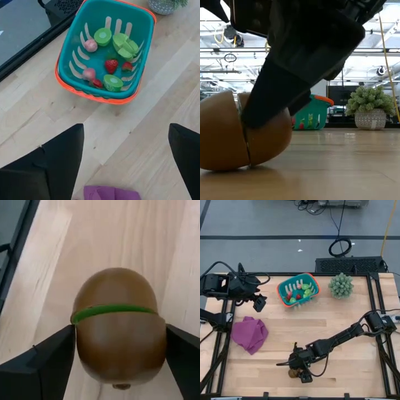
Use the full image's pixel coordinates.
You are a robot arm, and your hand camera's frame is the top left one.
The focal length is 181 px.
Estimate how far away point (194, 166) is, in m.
0.08
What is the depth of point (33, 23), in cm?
143.7
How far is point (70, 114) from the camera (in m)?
0.41
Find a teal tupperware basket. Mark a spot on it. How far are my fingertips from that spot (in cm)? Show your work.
Where the fingertips would meet: at (127, 133), depth ≈ 11.0 cm
Teal tupperware basket: at (75, 33), depth ≈ 37.9 cm
Ahead = object depth − fingertip depth = 37.9 − 11.0 = 26.9 cm
Right of the fingertips ≈ -8.5 cm
Down from the fingertips ≈ -16.3 cm
Distance = √(ahead² + right² + down²) = √(26.9² + (-8.5)² + (-16.3)²) = 32.6 cm
